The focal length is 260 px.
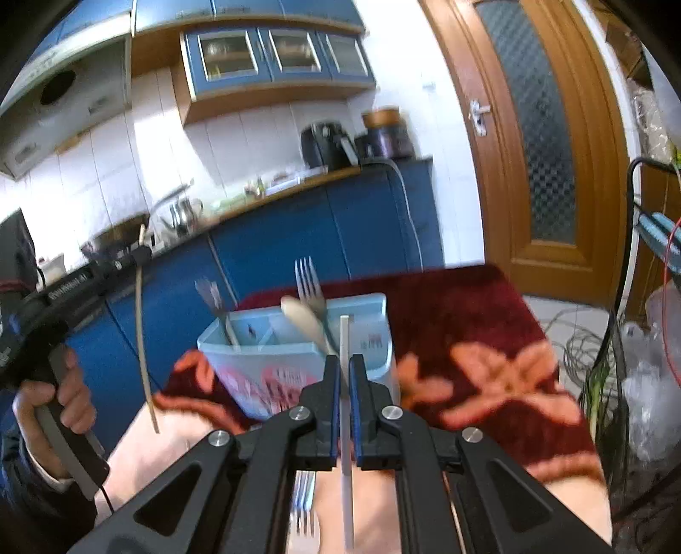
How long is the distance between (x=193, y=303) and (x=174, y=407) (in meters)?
0.468

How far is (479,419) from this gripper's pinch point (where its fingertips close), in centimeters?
15.6

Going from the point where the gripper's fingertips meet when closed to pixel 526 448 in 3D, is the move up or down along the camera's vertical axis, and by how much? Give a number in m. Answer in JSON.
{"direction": "down", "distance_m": 0.091}

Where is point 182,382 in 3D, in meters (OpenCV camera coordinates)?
(-0.266, 0.145, 0.361)

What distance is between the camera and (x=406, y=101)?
3.848 ft

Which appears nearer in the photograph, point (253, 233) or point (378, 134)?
point (253, 233)

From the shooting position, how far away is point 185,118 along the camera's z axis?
0.821 m

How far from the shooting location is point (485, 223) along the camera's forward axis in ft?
3.894

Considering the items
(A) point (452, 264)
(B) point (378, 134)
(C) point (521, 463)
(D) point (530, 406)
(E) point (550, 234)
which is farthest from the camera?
(A) point (452, 264)

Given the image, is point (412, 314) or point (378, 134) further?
point (378, 134)

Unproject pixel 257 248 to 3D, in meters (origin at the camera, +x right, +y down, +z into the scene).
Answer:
(-0.273, -0.154, 0.812)

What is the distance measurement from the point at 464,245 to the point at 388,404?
5.171ft

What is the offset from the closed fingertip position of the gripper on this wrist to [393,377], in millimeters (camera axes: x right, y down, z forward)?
(48, 39, 103)

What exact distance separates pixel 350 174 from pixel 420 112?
73.0 centimetres

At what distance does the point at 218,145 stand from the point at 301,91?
52.2cm

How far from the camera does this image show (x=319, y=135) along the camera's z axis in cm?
106.6

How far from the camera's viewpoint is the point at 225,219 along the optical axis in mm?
693

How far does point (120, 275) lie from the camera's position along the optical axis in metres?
0.160

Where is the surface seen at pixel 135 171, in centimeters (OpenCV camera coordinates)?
(-94.7, -57.3, 81.4)

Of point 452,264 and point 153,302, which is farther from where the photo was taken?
point 452,264

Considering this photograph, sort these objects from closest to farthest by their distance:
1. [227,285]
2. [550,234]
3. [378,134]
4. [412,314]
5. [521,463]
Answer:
[521,463], [412,314], [227,285], [550,234], [378,134]

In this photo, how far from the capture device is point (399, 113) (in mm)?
1254

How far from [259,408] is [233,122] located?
1.382m

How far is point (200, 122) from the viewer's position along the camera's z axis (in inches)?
37.39

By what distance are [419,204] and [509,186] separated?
509 millimetres

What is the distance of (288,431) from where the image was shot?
69mm

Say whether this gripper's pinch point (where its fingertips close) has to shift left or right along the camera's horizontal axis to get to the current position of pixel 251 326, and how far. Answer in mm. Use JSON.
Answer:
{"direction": "left", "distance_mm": 102}
